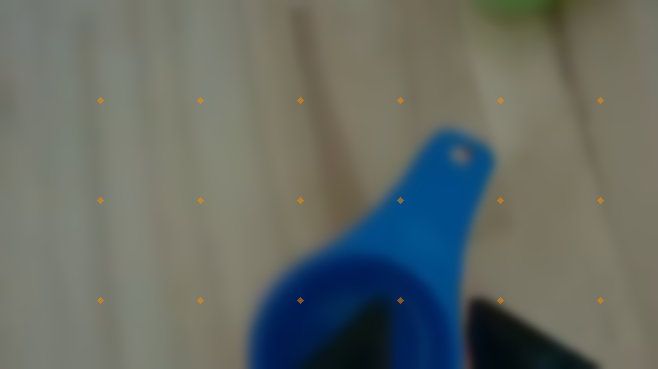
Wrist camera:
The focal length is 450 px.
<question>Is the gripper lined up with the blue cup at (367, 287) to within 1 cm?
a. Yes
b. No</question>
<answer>b. No</answer>
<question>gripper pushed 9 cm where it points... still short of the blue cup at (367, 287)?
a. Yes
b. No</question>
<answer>b. No</answer>
